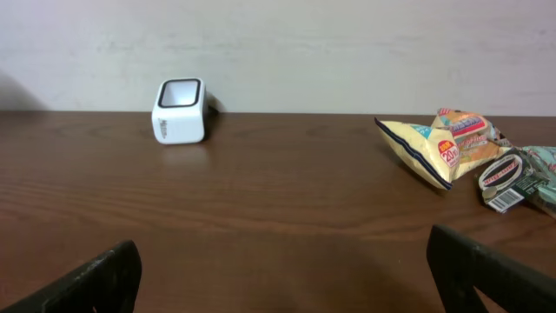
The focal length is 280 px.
### Does the white scanner lie closer than 58 centimeters to the tips of the claw? Reply YES or NO.
YES.

